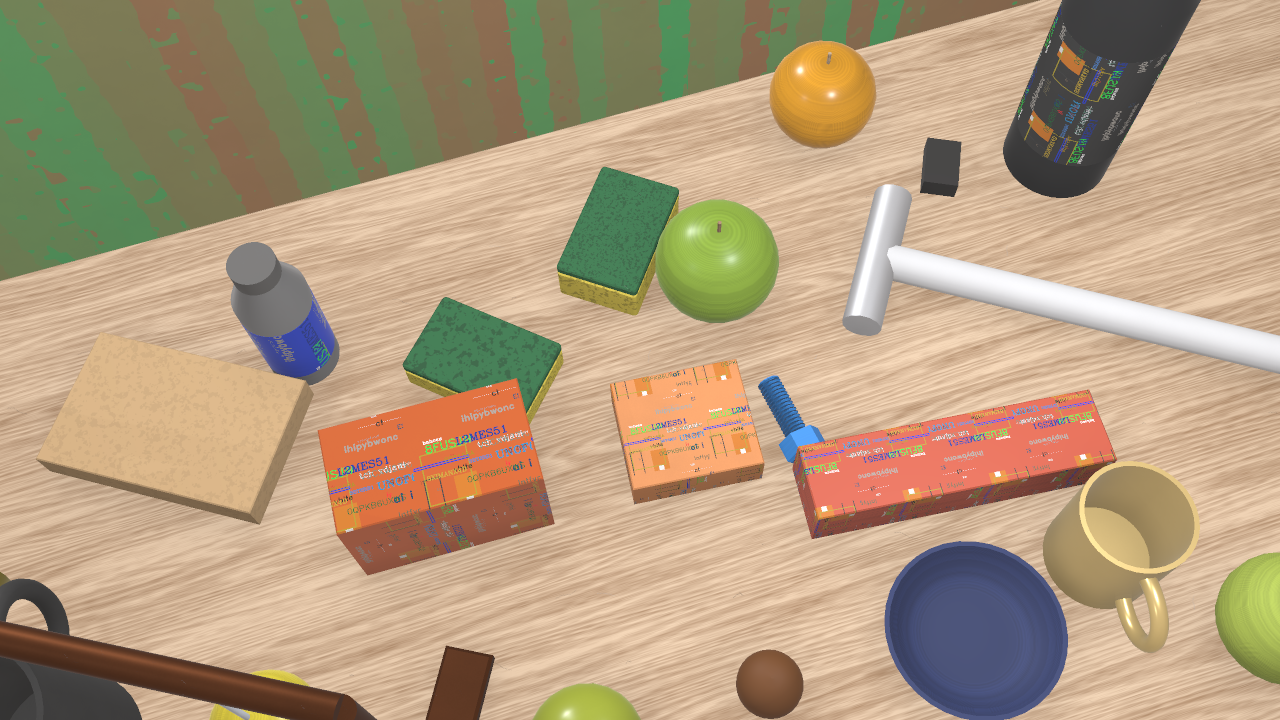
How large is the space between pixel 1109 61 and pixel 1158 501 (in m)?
0.273

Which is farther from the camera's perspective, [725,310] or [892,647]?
[725,310]

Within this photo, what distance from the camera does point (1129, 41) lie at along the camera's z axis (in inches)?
29.47

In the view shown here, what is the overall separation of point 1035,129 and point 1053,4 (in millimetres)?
183

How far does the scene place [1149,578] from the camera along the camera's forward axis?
0.705m

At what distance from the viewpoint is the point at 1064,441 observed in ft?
2.535

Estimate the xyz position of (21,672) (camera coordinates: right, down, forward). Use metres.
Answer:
(-0.310, 0.156, 0.617)

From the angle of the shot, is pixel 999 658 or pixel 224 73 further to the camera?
pixel 224 73

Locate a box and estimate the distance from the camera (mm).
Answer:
(435, 477), 723 mm

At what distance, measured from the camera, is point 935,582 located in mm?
768

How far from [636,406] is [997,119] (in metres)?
0.369

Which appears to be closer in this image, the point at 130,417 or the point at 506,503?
the point at 506,503

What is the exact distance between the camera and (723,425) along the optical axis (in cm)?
79.4

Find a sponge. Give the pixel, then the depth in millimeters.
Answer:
(617, 240), 849 millimeters

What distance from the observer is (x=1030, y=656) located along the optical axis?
2.450 ft

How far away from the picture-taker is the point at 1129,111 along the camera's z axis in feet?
2.673

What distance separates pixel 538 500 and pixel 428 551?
83 mm

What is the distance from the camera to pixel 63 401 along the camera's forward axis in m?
0.842

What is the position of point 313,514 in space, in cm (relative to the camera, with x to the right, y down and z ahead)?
(-21.3, 10.1, 80.3)
